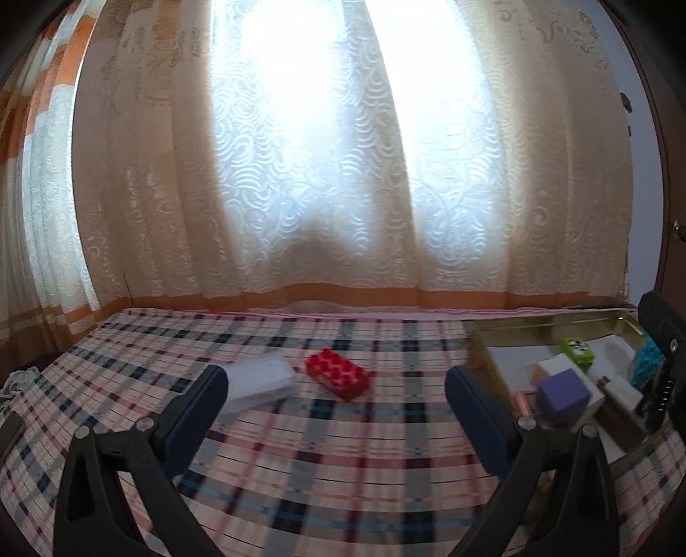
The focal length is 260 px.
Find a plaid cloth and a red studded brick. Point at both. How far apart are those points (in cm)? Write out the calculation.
Plaid cloth: at (343, 471), depth ≈ 15.7 cm
Red studded brick: at (339, 374), depth ≈ 23.7 cm
Difference across the image ≈ 5.3 cm
Depth difference = 23.7 - 15.7 = 8.0 cm
Distance = √(difference across the image² + depth difference²) = √(5.3² + 8.0²) = 9.6 cm
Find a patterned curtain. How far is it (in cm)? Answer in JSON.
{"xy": [343, 171], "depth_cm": 31.7}
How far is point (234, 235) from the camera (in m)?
0.359
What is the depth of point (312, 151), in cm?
33.1
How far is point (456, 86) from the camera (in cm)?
22.8
